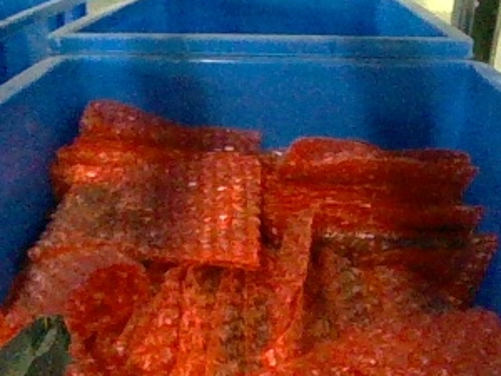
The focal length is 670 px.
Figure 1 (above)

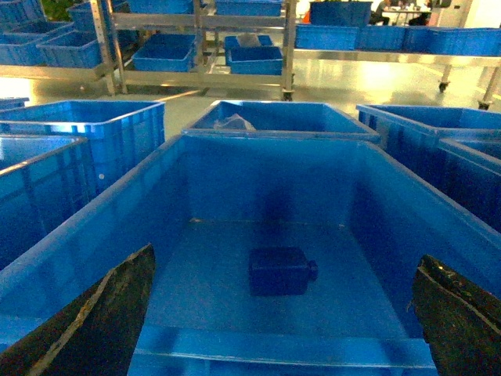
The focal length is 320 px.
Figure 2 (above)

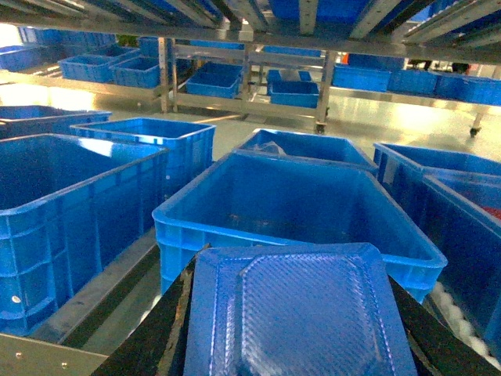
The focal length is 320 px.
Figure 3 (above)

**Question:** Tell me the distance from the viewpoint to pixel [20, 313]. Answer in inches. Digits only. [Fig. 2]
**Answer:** 6.8

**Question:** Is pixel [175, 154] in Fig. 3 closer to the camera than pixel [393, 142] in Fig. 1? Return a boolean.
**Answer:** false

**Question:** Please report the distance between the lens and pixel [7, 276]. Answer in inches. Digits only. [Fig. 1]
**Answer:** 16.4

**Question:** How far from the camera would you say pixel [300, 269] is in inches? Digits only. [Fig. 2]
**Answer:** 15.4

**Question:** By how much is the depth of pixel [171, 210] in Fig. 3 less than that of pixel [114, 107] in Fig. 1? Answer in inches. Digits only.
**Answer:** 5.2

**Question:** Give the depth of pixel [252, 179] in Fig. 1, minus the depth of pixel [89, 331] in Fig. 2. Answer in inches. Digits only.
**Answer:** 15.3

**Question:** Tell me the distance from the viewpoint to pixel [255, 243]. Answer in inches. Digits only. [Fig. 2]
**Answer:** 20.3

